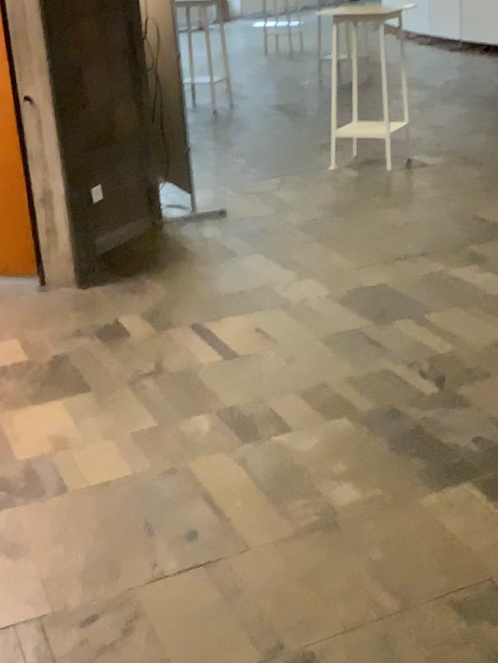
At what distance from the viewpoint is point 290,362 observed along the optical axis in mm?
4221

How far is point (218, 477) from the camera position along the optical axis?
339cm

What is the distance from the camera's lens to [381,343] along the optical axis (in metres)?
4.32

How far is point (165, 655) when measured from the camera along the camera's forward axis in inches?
102

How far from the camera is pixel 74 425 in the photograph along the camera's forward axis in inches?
151

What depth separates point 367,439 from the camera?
3.55 meters

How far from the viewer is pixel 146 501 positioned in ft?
10.8

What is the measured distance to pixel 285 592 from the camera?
9.12 feet

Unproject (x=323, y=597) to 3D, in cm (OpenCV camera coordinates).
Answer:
(20, 69, 274)

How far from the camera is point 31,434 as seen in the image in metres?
3.80
